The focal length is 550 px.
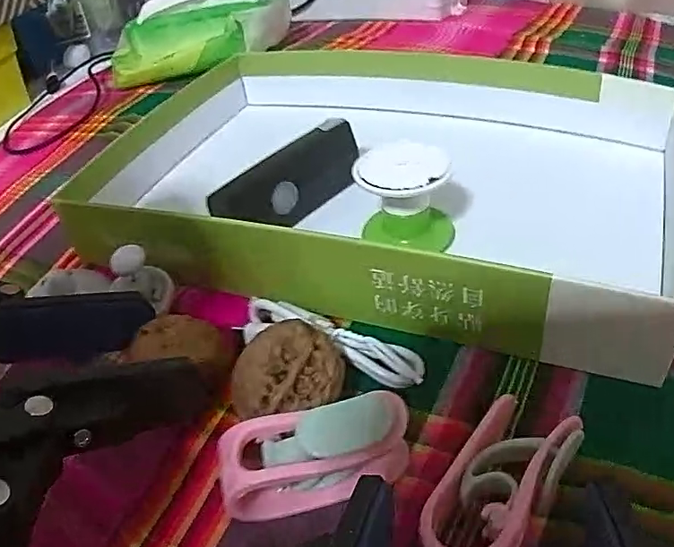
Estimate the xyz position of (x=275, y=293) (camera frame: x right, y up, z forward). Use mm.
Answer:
(-21, -6, 185)

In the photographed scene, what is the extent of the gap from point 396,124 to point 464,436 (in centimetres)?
18.0

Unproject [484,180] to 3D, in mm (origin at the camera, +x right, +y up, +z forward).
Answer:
(61, 40, 227)

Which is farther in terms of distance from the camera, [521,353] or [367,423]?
[521,353]

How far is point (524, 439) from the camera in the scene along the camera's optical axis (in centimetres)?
13.2

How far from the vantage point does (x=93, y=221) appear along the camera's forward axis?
0.683 ft

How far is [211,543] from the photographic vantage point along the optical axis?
130mm

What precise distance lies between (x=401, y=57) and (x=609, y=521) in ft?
0.778

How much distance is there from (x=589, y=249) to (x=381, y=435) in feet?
0.368

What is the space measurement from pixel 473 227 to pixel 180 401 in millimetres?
123

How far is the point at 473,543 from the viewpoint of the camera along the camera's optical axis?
11.6 cm

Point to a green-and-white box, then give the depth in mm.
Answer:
(576, 325), 136 mm

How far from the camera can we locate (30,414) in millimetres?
105

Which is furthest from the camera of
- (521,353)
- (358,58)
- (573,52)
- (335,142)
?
(573,52)

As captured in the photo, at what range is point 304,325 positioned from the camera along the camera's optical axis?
145mm

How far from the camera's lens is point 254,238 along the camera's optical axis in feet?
0.555

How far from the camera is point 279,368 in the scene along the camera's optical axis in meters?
0.136

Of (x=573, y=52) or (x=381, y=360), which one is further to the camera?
(x=573, y=52)
